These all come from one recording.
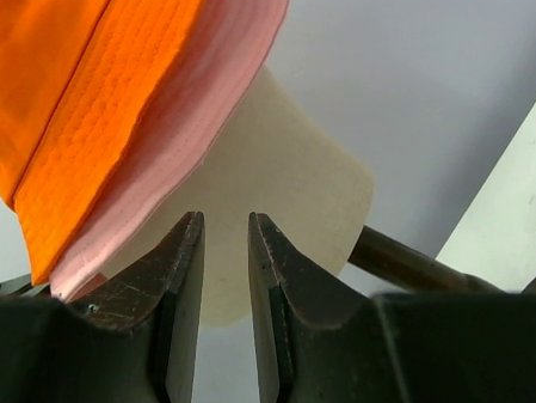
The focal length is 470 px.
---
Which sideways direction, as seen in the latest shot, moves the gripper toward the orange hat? Left.
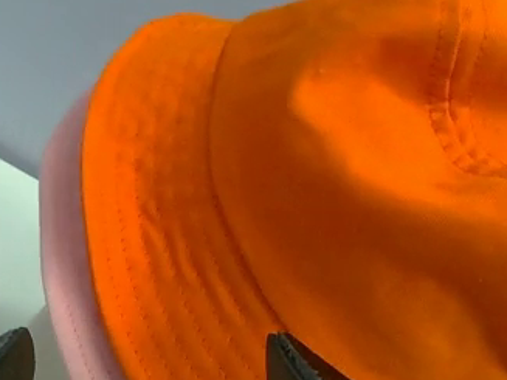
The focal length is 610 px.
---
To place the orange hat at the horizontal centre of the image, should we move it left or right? Left.
